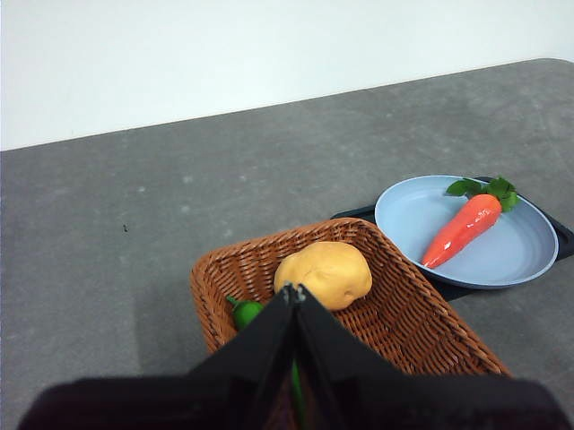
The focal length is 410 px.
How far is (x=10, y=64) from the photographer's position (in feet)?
1.998

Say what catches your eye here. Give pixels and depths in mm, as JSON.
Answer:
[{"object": "basket", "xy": [395, 313], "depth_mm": 383}]

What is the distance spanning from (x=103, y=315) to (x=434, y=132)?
0.604 m

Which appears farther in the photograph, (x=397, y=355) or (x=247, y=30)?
(x=247, y=30)

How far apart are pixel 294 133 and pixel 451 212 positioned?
1.051 ft

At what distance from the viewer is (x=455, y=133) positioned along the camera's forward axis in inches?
28.92

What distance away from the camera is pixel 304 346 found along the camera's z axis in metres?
0.101

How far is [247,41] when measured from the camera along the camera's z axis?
727 millimetres

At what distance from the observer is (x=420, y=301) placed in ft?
1.184

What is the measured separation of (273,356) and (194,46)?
27.80 inches

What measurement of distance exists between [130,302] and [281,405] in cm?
37.2

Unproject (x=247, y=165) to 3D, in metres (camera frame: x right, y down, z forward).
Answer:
(-0.075, -0.081, 0.650)

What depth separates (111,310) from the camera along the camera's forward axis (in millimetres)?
423

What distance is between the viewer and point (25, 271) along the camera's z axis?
0.466 meters

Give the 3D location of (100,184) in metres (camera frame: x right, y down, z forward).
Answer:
(-0.287, -0.045, 0.605)

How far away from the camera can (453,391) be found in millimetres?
54

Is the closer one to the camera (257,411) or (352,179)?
(257,411)

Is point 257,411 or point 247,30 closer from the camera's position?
point 257,411
